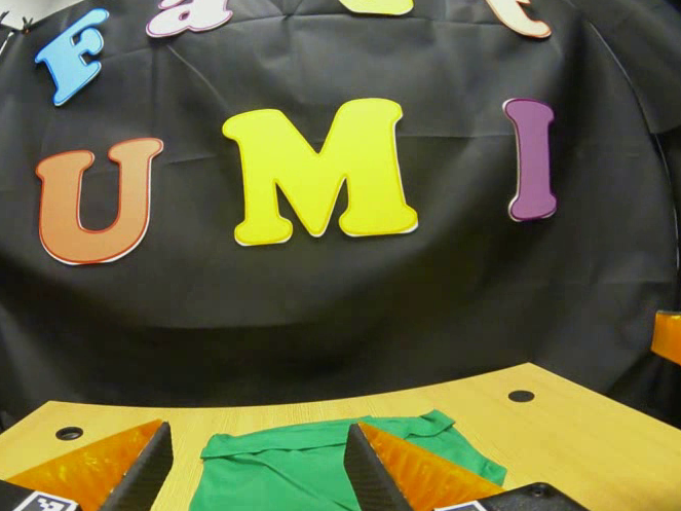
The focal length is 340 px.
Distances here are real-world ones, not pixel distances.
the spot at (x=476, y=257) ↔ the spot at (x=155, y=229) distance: 63 centimeters
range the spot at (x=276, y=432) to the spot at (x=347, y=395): 20 centimeters
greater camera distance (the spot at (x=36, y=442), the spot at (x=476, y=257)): The spot at (x=476, y=257)
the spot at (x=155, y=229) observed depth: 51 centimeters
